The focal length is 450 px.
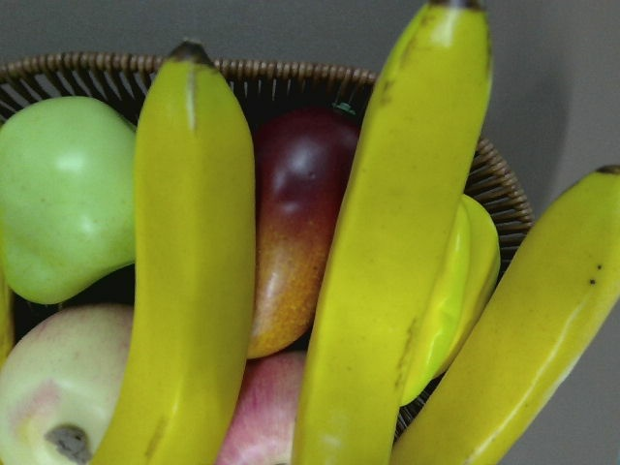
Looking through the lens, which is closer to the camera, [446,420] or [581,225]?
[581,225]

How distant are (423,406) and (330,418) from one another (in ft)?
0.237

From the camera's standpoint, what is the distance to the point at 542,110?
0.754 feet

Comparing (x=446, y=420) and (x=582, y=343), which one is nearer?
(x=582, y=343)

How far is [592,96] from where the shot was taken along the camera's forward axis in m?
0.229

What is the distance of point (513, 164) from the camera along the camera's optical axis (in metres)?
0.236

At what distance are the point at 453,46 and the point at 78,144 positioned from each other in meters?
0.124

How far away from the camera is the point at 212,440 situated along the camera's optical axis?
0.538 ft

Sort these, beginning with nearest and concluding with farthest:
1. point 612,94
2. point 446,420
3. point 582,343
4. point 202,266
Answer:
1. point 202,266
2. point 582,343
3. point 446,420
4. point 612,94

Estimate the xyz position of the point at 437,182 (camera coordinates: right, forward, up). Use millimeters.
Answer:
(39, 136, 15)

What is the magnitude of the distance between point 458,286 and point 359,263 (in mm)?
50

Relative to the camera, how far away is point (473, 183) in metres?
0.205

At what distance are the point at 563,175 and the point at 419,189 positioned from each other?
145 mm

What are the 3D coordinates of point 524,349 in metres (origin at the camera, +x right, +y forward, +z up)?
(0.083, 0.174, -0.046)

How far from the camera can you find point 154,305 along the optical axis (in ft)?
0.496

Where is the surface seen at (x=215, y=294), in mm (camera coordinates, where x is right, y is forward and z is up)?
(-31, 148, -21)

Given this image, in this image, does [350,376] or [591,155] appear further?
[591,155]

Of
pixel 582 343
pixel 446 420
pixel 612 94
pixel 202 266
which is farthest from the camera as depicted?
pixel 612 94

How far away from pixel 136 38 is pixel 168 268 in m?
0.133

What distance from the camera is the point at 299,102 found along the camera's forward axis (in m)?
0.190

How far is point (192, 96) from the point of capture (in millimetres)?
135

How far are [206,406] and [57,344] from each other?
0.075 m

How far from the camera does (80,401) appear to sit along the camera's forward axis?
0.174 metres
